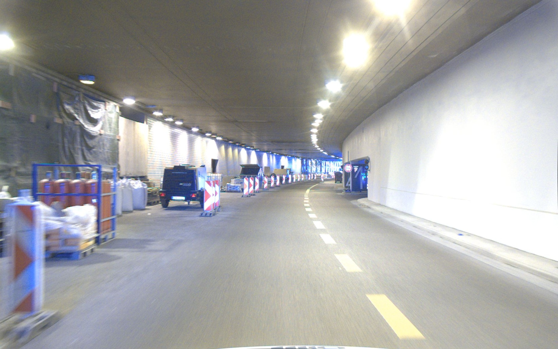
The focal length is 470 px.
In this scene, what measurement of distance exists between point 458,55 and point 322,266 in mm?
7210

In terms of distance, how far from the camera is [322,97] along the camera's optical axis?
19.0m

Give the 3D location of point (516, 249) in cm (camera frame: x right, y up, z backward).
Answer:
(440, -140, -886)

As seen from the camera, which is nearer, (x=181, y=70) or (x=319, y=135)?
(x=181, y=70)

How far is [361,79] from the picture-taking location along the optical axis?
50.1 feet

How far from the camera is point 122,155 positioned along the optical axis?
20700 mm

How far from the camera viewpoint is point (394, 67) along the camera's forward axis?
13412mm

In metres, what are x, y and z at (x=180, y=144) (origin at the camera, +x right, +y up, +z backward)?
(-6.83, 1.72, -31.16)

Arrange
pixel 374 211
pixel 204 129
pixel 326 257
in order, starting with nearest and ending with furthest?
pixel 326 257 < pixel 374 211 < pixel 204 129

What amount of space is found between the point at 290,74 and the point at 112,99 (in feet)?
28.1

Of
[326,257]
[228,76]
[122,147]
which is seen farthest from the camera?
[122,147]

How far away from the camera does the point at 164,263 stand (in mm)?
7963

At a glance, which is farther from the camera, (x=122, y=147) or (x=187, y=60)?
(x=122, y=147)

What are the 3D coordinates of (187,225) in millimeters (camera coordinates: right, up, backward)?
(-2784, -1479, -13525)

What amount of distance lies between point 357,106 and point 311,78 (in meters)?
6.75

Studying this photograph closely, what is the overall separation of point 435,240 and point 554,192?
3.22 m

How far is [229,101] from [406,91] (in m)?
7.56

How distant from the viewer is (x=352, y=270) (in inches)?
292

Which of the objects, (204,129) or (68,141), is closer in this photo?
(68,141)

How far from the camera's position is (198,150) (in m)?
36.2

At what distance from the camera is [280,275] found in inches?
279

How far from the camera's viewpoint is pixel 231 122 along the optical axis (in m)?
29.3

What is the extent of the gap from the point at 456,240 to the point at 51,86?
12.4m
